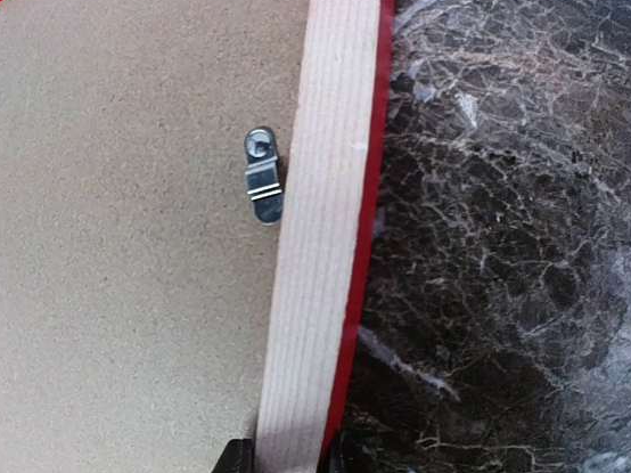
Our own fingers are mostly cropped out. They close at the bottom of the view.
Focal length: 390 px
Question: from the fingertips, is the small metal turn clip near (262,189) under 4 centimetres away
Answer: nope

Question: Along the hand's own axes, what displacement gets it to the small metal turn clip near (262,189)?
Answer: left 0.7 centimetres, up 6.1 centimetres, forward 3.1 centimetres

